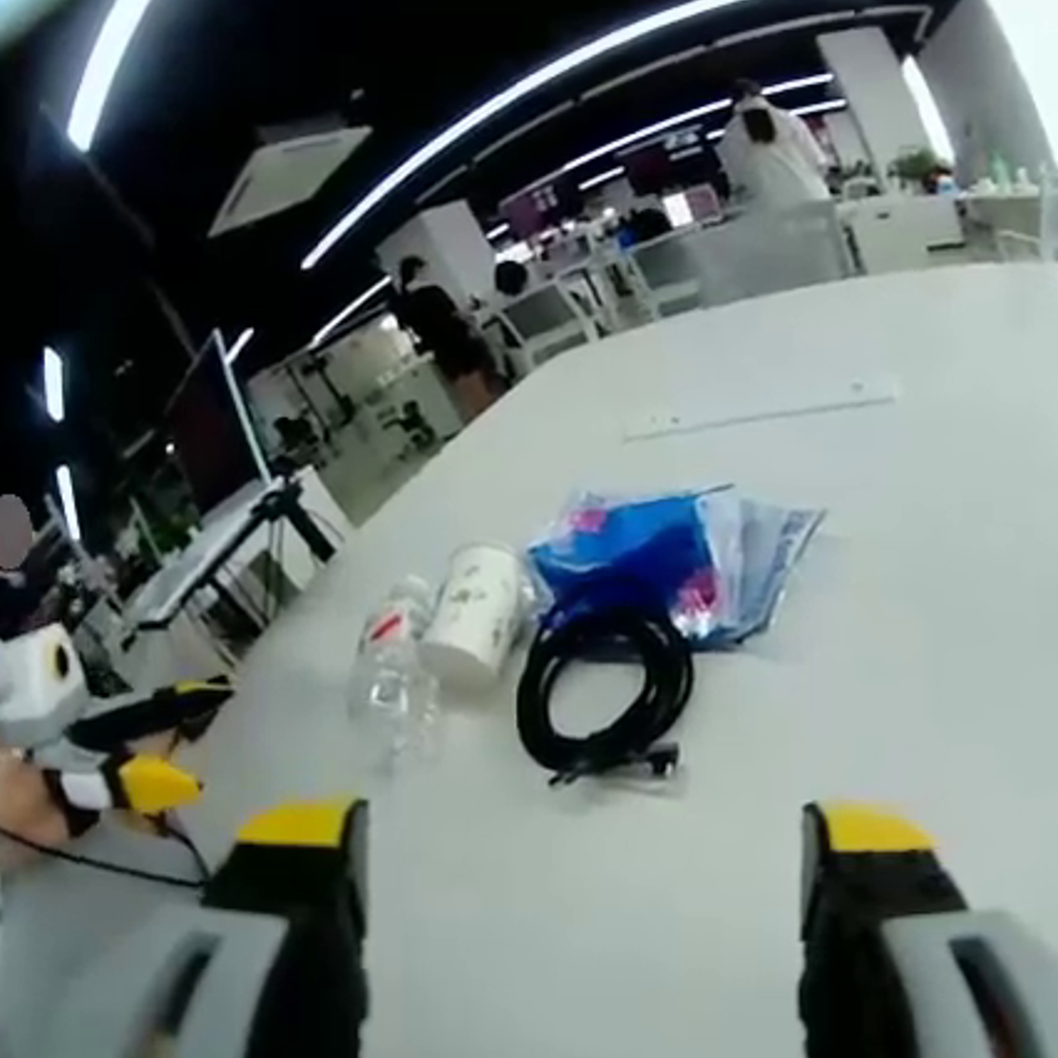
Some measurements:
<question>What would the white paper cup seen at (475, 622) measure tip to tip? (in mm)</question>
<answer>99 millimeters</answer>
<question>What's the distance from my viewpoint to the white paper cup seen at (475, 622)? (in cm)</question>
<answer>31.5 centimeters</answer>
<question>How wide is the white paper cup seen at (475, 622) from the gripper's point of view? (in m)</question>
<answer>0.052 meters</answer>
